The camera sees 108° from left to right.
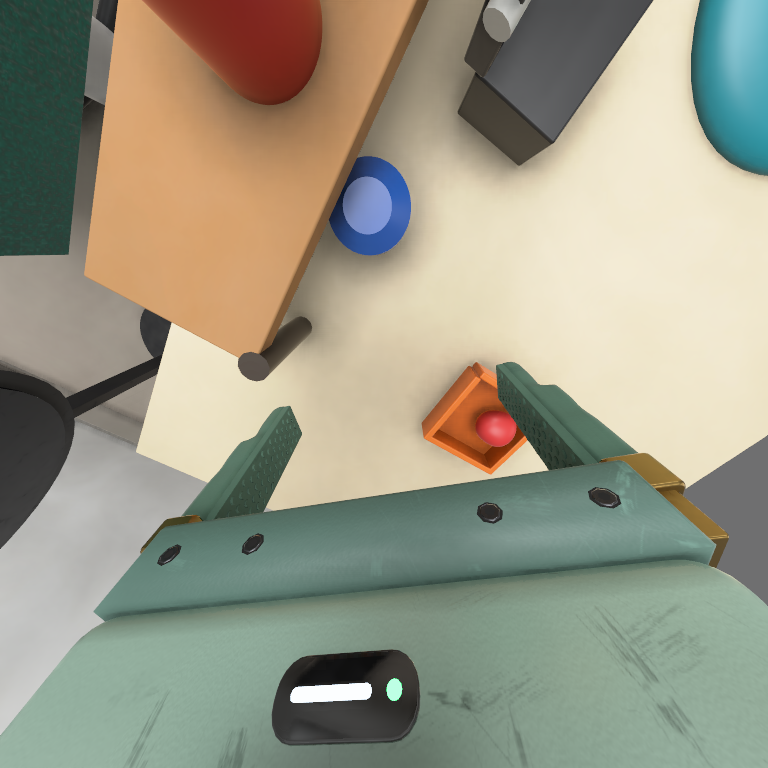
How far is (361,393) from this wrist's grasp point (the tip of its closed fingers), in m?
0.201

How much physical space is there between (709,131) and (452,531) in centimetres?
39.0

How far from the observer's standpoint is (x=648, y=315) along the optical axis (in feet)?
0.980

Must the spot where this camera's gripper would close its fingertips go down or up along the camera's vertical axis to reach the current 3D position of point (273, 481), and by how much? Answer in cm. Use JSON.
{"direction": "down", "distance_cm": 3.4}

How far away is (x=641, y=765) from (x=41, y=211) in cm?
95.0

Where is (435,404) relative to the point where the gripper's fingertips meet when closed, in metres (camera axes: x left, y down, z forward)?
(-0.061, 0.016, 0.202)

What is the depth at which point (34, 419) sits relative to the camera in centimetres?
56.2

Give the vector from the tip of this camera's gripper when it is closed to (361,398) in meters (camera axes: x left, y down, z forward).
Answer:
(0.033, 0.009, 0.202)

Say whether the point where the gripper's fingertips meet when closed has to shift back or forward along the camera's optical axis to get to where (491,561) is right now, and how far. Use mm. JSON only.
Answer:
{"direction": "back", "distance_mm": 106}

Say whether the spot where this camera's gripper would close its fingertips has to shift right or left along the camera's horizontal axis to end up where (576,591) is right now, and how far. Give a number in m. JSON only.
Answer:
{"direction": "right", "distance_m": 0.023}

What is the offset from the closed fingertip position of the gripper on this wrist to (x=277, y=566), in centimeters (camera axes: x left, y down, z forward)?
(2.5, 2.6, -9.8)

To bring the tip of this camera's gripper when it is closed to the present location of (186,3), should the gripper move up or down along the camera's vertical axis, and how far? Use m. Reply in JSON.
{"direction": "up", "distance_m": 0.125}

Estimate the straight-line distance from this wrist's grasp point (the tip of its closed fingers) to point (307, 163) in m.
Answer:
0.139

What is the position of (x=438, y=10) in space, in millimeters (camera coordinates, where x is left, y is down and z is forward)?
(-41, -279, 209)

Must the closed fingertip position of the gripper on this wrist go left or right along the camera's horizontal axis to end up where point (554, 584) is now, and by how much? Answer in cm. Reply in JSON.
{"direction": "right", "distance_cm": 2.1}

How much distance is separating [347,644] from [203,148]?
221 mm

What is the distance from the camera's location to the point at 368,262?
285 millimetres

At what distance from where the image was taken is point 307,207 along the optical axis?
163 mm

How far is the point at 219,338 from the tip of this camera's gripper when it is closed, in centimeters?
13.8

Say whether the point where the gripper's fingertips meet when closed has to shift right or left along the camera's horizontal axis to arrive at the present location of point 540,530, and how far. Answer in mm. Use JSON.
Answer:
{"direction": "right", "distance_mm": 23}
